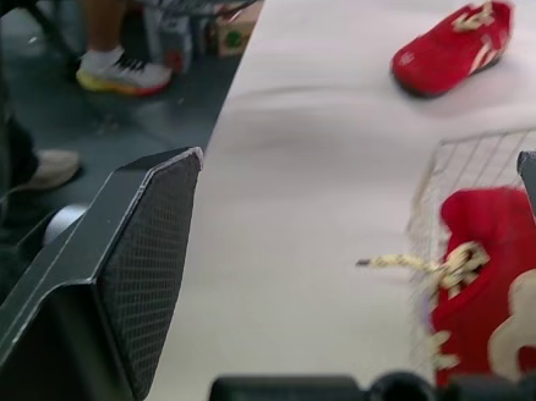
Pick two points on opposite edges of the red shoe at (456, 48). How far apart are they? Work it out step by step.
True size ≈ 6.3 cm
Endpoints: (440, 22), (472, 73)
Size in pixels = sqrt((472 - 440)^2 + (73 - 22)^2) = 60 px
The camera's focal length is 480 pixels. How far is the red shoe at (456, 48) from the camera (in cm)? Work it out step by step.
Depth = focal length * true size / size in pixels = 480 * 6.3 / 60 = 50.4 cm
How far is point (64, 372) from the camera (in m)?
0.060
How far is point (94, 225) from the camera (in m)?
0.067
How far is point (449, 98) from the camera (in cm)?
48.6
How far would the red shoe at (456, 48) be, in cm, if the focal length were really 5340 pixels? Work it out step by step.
Depth = focal length * true size / size in pixels = 5340 * 6.3 / 60 = 560.7 cm
